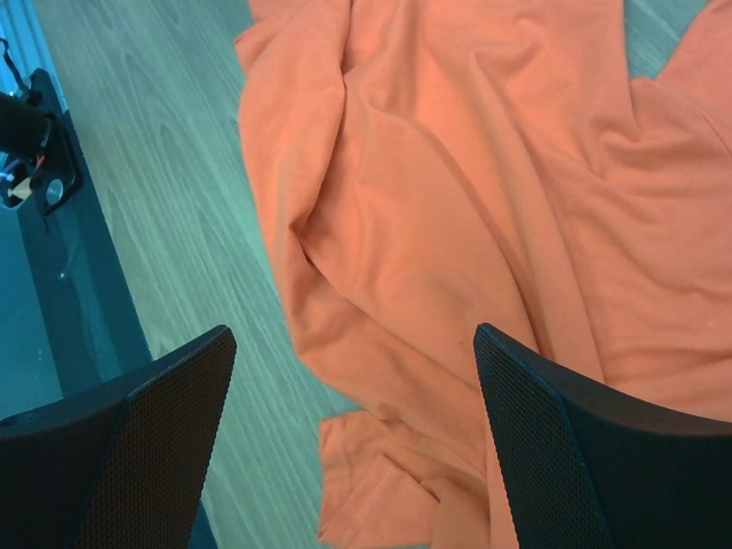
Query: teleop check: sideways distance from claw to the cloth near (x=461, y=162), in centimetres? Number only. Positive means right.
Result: 6.7
